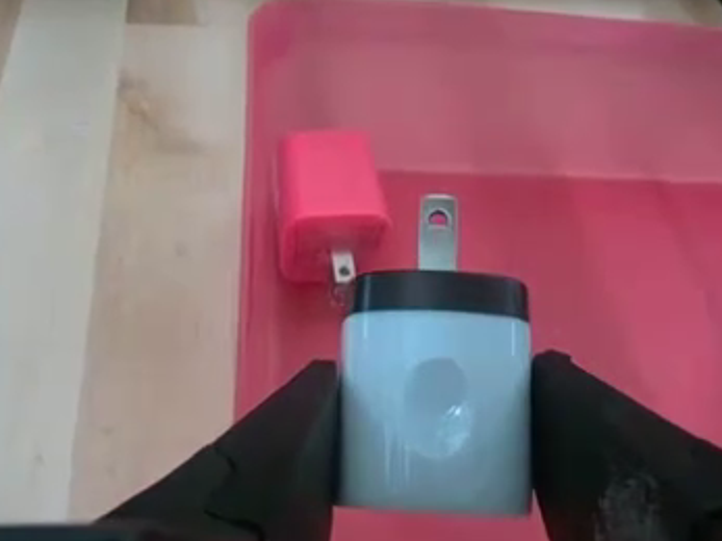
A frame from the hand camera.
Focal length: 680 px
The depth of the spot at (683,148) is 27.5 cm.
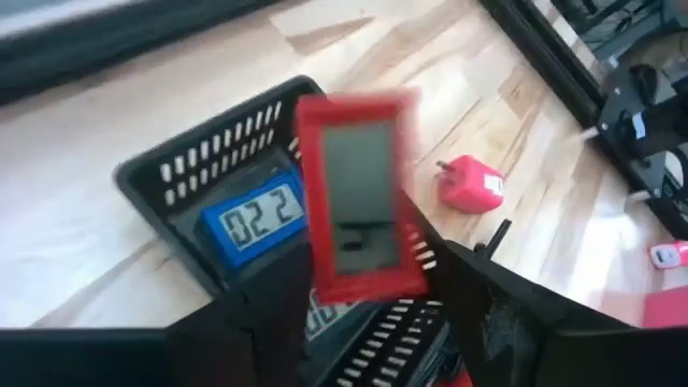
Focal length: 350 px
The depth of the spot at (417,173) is 28.9 cm.
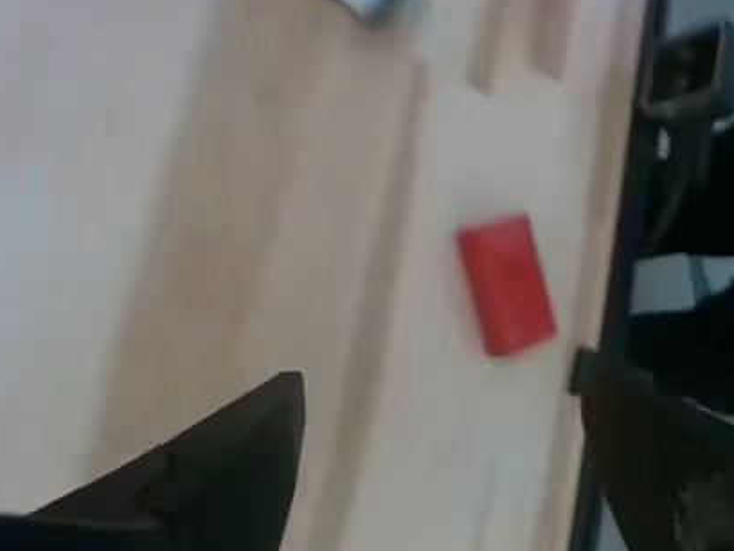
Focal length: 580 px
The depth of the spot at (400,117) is 27.3 cm.
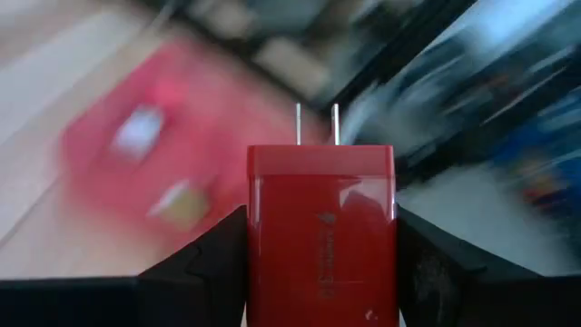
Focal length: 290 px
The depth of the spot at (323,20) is 43.5 cm.
